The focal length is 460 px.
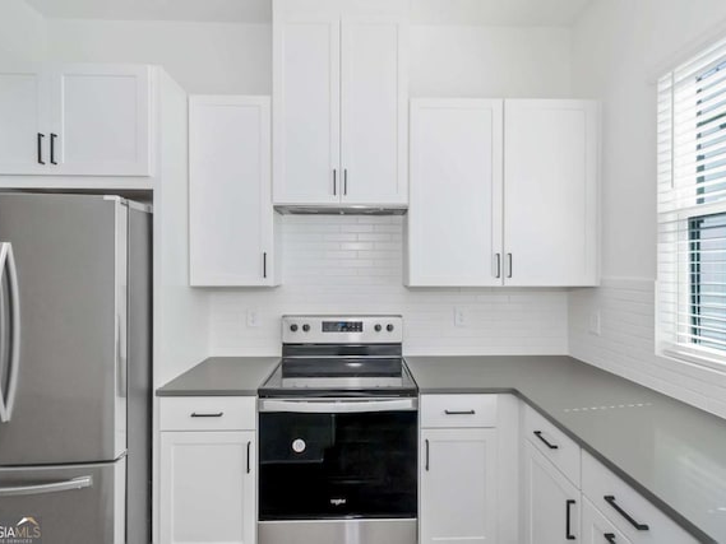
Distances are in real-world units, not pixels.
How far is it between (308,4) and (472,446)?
89.7 inches

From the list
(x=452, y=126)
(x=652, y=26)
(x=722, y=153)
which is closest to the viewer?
(x=722, y=153)

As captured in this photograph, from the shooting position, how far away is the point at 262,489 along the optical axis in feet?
6.68

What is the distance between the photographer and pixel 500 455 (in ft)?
6.79

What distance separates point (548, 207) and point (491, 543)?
165cm

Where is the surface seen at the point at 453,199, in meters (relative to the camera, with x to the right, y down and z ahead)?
(0.47, -0.38, 2.39)

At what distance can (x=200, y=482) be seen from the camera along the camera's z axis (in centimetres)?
202

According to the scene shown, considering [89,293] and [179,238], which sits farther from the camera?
[179,238]

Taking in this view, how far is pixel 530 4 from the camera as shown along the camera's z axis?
2.49 metres

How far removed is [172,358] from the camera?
2191 mm

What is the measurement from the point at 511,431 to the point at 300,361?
114 cm

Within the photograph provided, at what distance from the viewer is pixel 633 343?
6.88ft

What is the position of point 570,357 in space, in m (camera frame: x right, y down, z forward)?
(1.23, 0.50, 2.71)

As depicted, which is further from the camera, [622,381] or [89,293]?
[622,381]

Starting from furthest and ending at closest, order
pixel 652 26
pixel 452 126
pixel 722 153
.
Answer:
pixel 452 126
pixel 652 26
pixel 722 153

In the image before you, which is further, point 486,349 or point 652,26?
point 486,349

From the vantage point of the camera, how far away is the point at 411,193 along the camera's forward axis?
238cm

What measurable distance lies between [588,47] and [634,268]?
1.28 m

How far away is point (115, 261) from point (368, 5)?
67.8 inches

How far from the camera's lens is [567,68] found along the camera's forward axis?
2.74 metres

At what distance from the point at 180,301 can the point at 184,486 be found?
0.84m

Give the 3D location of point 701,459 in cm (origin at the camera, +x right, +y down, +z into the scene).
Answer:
(92, 51, 125)

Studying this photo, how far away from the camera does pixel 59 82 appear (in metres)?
1.99
